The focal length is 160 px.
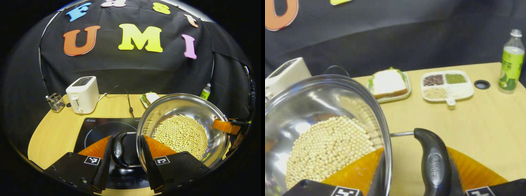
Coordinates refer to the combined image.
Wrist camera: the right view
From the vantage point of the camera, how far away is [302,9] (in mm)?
575

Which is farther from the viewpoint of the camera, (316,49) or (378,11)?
(316,49)

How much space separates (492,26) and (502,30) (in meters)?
0.061

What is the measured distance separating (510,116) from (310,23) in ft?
2.974

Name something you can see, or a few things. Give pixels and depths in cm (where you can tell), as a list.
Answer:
- divided tray (446, 85): 48.5 cm
- pot (293, 119): 23.9 cm
- small black ring (481, 84)
- green bottle (512, 60): 33.6 cm
- wooden table (520, 128): 29.8 cm
- sandwich plate (387, 84): 52.3 cm

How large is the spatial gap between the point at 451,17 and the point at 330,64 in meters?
0.644

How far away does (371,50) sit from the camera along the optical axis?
2.362ft

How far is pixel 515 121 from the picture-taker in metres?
0.321

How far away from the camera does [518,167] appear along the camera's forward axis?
224 mm

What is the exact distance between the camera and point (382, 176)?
0.334 ft

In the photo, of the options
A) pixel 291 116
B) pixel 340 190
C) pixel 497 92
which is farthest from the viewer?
pixel 497 92

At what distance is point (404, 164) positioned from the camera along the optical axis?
0.310m

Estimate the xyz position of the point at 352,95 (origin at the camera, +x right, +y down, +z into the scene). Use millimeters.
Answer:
(-54, -2, 200)

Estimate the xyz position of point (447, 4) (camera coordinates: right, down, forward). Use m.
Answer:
(0.212, -0.452, 0.548)

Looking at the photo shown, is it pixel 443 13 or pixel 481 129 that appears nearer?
pixel 481 129

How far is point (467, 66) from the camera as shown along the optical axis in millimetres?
585

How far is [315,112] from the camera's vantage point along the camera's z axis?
0.244 meters

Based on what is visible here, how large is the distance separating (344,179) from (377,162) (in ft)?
0.109
